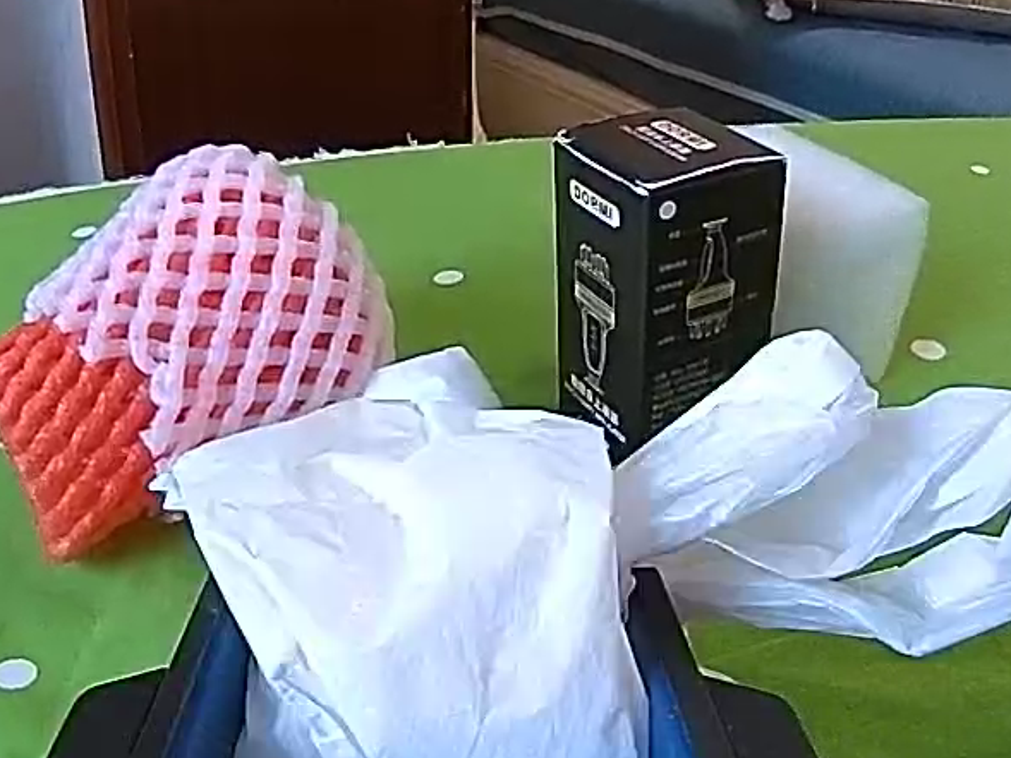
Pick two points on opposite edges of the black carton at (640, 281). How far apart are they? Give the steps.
Actual span ≈ 5.1 cm
Endpoints: (558, 284), (776, 278)
Span in pixels = √((776 - 558)² + (284 - 278)²) = 218 px
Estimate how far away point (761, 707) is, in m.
0.091
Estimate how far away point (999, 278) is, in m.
0.362
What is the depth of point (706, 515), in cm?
11.2
